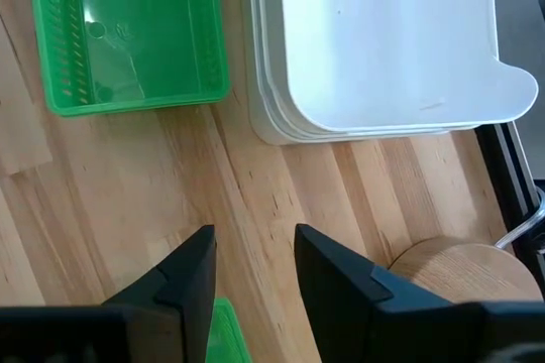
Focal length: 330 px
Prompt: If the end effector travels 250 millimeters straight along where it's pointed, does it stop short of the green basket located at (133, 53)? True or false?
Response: false

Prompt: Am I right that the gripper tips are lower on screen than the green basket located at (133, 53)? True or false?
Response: true

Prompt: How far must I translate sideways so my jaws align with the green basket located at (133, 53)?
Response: 8.7 centimeters to the left

